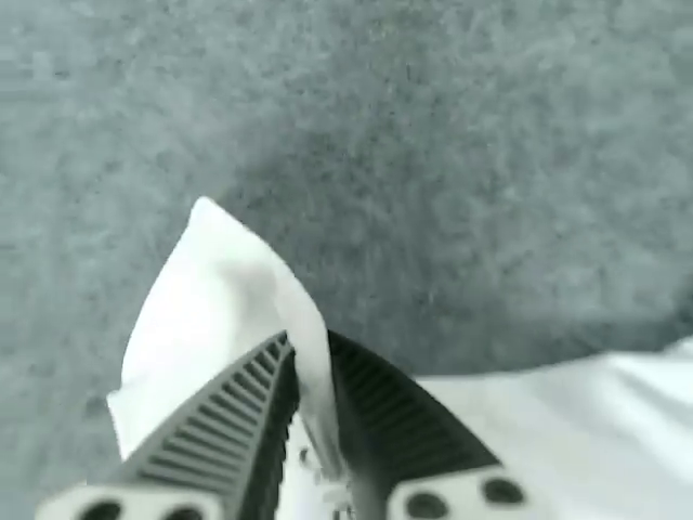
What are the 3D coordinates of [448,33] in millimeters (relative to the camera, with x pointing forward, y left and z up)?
(173, -39, 78)

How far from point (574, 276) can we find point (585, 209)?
2.4 cm

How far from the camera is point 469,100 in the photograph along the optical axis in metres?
0.174

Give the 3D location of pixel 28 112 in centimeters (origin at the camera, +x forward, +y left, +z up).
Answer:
(18.1, 11.3, 5.3)

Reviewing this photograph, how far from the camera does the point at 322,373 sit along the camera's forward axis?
0.124 meters

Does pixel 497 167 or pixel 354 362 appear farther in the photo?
pixel 497 167

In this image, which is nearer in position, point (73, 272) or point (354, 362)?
point (354, 362)

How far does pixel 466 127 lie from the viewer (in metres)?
0.176

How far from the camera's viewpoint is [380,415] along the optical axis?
0.097 meters

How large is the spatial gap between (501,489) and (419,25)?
0.500 feet

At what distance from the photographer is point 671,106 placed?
0.560 feet

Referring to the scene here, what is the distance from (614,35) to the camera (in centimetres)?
17.0

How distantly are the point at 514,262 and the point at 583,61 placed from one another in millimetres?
73

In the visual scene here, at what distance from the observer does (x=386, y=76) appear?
0.577 ft

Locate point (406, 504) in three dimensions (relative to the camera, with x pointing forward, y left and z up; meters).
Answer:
(0.072, -0.010, -0.036)

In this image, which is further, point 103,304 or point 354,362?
point 103,304

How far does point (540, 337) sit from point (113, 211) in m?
0.166

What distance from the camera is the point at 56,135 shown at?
7.12 inches

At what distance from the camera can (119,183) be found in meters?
0.183

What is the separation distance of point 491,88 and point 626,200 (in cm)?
6.2

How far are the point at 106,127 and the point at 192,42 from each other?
0.044 metres
